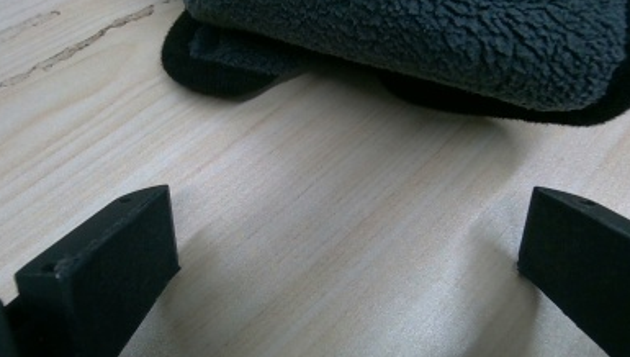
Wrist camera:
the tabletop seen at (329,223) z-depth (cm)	10.3
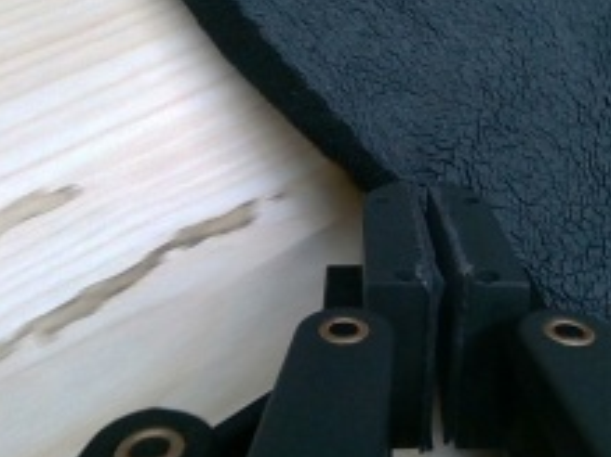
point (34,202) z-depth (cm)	13.2
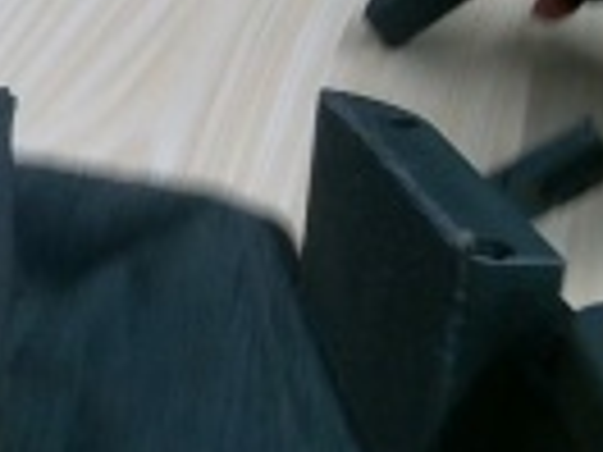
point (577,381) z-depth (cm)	7.5
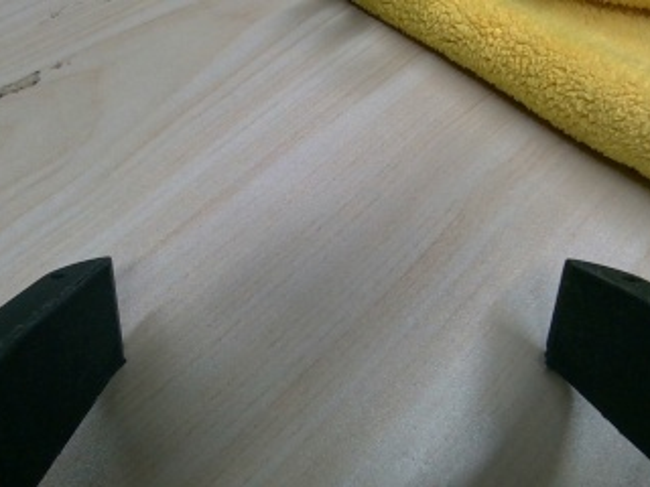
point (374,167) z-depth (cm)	12.1
